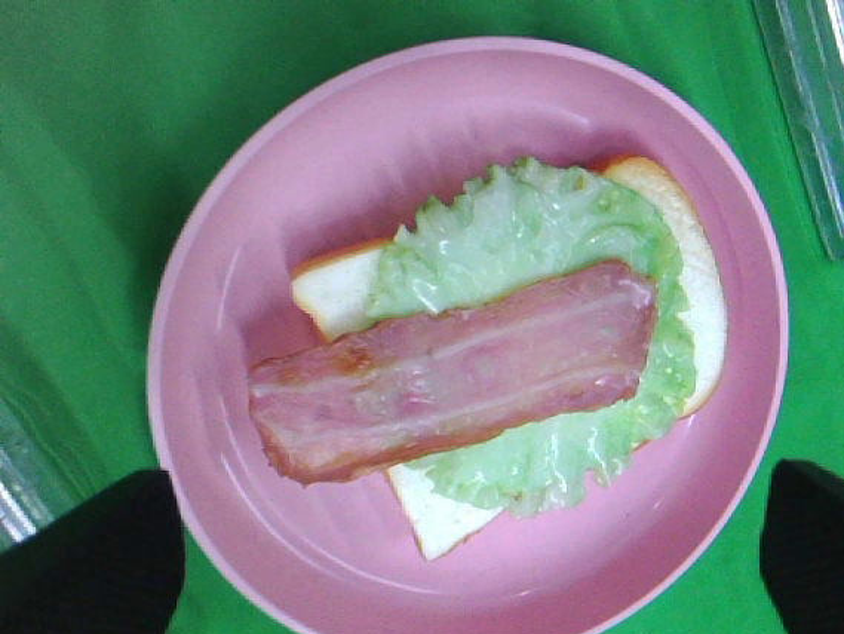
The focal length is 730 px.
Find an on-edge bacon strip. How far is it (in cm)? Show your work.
Position in the image: (404, 389)
Edges: (260, 430), (655, 317)
Apparent size = sqrt((655 - 260)^2 + (430 - 317)^2) = 411 px
Actual size: about 13.2 cm
Depth = focal length * actual size / apparent size = 730 * 13.2 / 411 = 23.4 cm
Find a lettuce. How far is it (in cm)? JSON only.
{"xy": [528, 221], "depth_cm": 22.6}
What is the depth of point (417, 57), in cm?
20.1
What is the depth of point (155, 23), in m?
0.213
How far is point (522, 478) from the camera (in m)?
0.250
